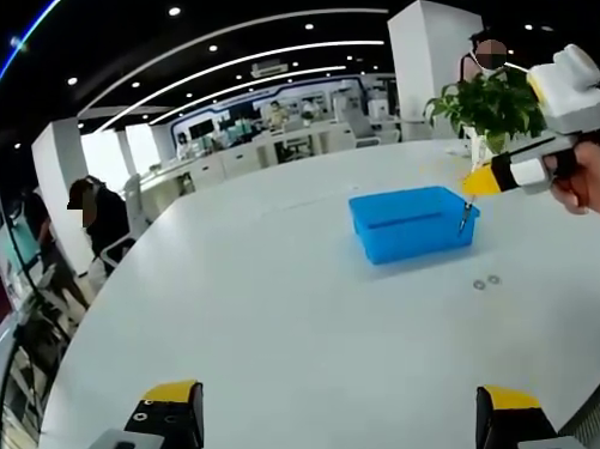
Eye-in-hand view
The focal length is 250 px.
(1) How far is the potted plant at <497, 103> from me, looking through this camera? Measure in centimetres. Number only.
Solution: 44.0
(2) How far is the potted plant at <497, 103> located from the washers at <494, 279>? Measure in centimetres. Number only.
Solution: 50.7
(3) What's the camera depth reading for the washers at <494, 279>? Measure in centimetres. Number only.
Solution: 23.0
(4) So is point <517, 315> further from the camera than 9cm, would you say? Return a boolean.
Solution: True
(5) Who is nearer to the camera, point <314, 93> or point <422, 331>?
Solution: point <422, 331>
(6) Quick one: point <476, 255> or point <476, 383>, which is farther out from the camera?
Solution: point <476, 255>
(7) How far does point <422, 350> lie from the point of view of this shot? Measure in centimetres. Number only.
Solution: 18.5
(8) How far does the camera sit from point <520, 101>? Measure in centimetres. Number only.
Solution: 42.5
